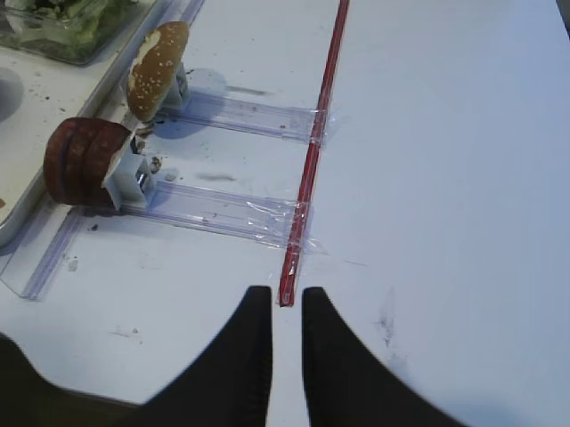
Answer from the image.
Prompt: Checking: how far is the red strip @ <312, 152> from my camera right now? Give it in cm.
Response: Roughly 38.1 cm from the viewpoint.

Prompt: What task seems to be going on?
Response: Burger ingredients seem to be being handled, perhaps to put a burger together.

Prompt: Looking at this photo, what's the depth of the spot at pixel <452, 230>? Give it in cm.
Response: 34.0 cm from the camera.

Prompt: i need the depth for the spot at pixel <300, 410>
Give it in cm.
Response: About 26.1 cm.

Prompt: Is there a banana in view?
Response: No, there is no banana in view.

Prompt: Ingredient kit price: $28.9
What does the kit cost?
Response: The kit costs $28.9.

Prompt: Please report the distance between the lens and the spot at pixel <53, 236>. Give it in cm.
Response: Maybe 31.9 cm.

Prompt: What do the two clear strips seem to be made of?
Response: Clear plastic

